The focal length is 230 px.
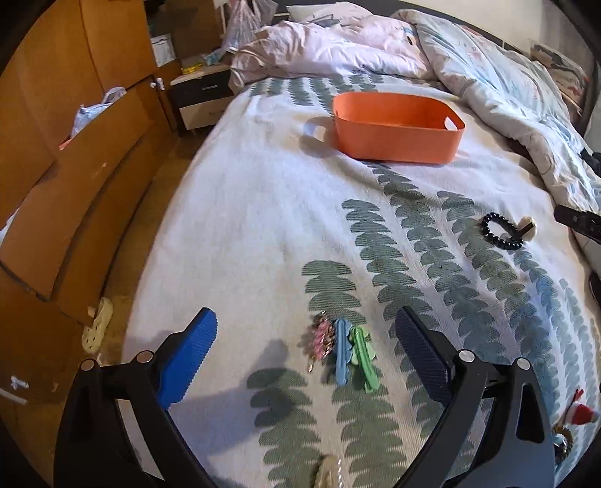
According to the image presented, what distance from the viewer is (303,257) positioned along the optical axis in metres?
0.220

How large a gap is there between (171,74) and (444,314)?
1715 mm

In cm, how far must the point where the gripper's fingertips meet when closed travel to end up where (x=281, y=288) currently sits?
7.4

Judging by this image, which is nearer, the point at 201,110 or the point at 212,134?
the point at 212,134

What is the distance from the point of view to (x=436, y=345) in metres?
0.073

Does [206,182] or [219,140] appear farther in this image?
[219,140]

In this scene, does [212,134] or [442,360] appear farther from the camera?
[212,134]

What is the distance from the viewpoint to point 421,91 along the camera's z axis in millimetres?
492

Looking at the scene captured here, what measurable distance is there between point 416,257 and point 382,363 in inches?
4.45

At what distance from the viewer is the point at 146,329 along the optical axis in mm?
189

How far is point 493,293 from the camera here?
0.175 meters

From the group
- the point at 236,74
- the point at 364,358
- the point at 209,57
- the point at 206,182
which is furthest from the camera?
the point at 209,57

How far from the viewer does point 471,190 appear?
0.251 m

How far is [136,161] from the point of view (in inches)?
29.85

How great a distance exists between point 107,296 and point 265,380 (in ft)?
2.995

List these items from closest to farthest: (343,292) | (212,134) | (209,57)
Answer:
(343,292) → (212,134) → (209,57)

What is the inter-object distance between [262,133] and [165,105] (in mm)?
1217

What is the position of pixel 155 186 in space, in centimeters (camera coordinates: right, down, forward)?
(-76.9, -30.5, 101.9)

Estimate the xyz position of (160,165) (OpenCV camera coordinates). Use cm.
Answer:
(-82.0, -45.8, 110.6)

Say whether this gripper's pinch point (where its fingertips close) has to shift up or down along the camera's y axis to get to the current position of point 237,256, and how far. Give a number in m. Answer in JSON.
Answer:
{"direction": "up", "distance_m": 0.024}

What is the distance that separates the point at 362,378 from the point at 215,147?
1.350 ft

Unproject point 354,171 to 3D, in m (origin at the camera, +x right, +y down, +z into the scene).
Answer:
(0.068, -0.095, 0.287)

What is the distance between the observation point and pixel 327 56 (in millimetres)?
519

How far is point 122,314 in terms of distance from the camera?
634 millimetres

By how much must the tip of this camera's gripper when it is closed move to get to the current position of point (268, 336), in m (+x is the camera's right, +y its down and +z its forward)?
(-0.027, 0.039, 0.046)

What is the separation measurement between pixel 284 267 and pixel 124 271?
0.876 metres

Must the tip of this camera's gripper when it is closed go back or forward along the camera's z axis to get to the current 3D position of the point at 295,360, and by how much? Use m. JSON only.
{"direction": "forward", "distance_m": 0.036}
